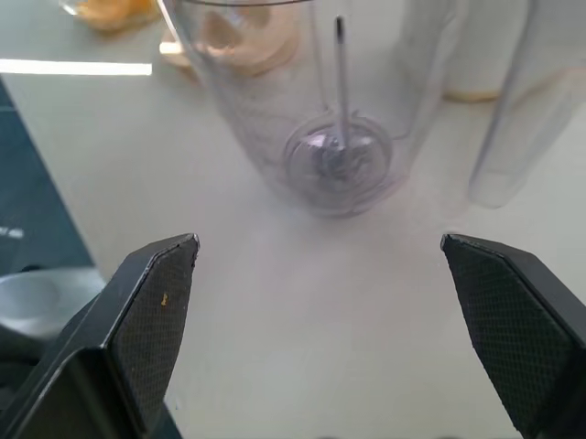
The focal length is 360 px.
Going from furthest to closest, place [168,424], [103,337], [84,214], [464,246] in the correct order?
[84,214] > [168,424] > [464,246] > [103,337]

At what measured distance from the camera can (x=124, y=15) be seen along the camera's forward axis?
38.6 centimetres

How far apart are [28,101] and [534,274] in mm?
477

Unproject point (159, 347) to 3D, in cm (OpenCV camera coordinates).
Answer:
(-2.5, 2.5, 7.1)

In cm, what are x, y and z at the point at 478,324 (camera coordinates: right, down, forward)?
(4.4, 2.4, 8.2)

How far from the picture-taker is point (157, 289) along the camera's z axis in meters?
0.07

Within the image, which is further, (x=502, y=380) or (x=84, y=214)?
(x=84, y=214)

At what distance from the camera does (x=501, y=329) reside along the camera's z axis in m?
0.07

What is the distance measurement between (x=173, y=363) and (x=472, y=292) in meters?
0.07

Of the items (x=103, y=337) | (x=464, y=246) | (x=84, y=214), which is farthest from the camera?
(x=84, y=214)

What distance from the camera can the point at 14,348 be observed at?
33.1 cm

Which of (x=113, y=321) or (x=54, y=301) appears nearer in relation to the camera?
(x=113, y=321)

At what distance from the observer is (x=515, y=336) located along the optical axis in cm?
6.9

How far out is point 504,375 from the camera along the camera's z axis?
72 millimetres

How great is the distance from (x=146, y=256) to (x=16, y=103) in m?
0.43

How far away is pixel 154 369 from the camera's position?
6.8 centimetres

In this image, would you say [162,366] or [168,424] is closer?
[162,366]

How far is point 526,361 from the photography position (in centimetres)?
6.6

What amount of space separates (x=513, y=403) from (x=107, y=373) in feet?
0.24

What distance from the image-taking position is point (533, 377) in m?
0.06

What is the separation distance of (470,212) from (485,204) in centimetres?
1.2

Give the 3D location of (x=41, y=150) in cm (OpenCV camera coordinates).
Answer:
(-23.7, -6.6, 34.4)
